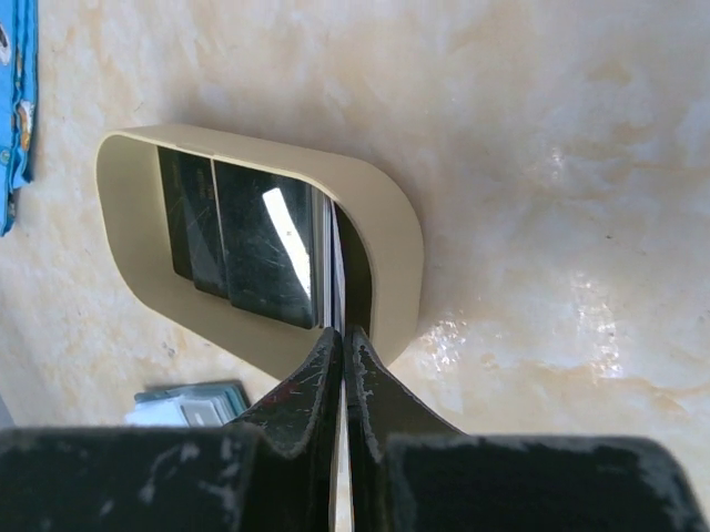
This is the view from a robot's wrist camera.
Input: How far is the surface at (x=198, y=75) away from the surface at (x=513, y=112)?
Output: Approximately 169 millimeters.
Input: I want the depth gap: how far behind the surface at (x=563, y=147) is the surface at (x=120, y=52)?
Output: Roughly 128 millimeters farther from the camera.
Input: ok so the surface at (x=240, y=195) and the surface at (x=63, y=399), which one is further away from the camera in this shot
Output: The surface at (x=63, y=399) is further.
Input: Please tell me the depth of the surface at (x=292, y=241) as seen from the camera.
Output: Looks like 221 millimeters.
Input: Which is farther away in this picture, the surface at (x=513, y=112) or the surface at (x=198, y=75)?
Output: The surface at (x=198, y=75) lies farther out.
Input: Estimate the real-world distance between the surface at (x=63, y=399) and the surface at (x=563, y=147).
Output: approx 650 millimeters
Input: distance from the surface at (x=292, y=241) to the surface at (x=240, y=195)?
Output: About 36 millimeters, straight-line.
